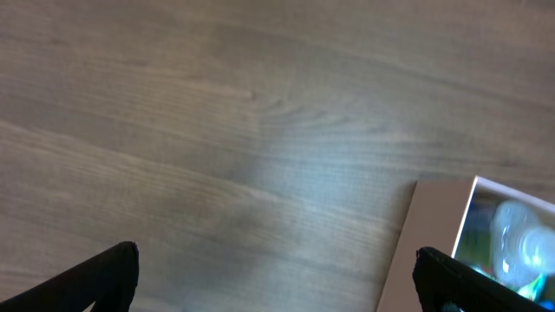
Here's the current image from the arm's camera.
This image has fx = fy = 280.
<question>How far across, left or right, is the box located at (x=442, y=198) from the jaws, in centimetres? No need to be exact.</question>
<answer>18 right</answer>
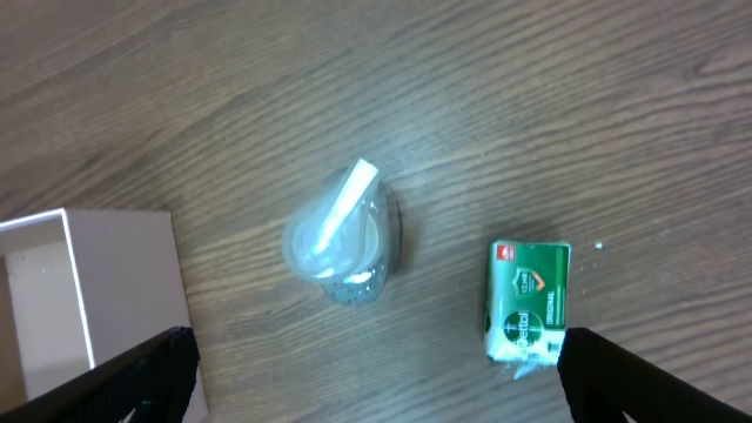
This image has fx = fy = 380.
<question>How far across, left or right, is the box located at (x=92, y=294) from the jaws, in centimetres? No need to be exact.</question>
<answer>19 left</answer>
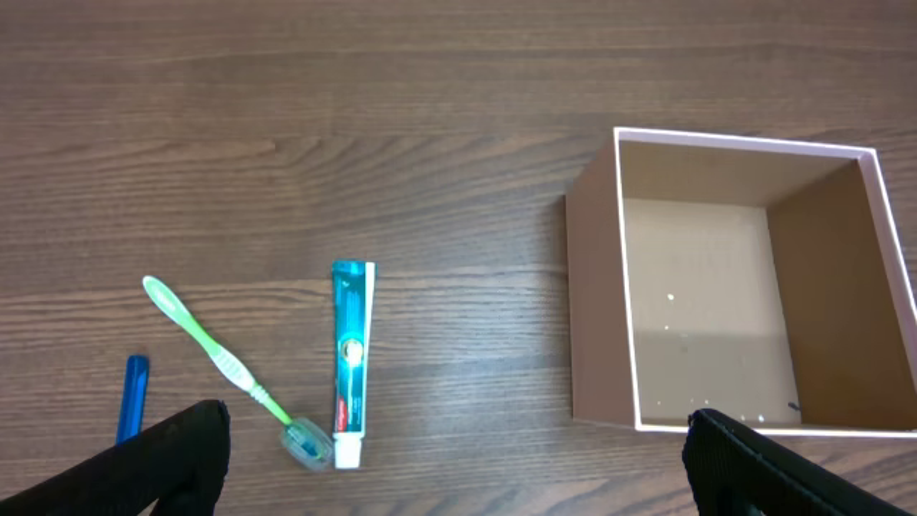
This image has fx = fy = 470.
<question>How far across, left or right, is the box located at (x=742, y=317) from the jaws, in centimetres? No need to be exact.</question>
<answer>23 right</answer>
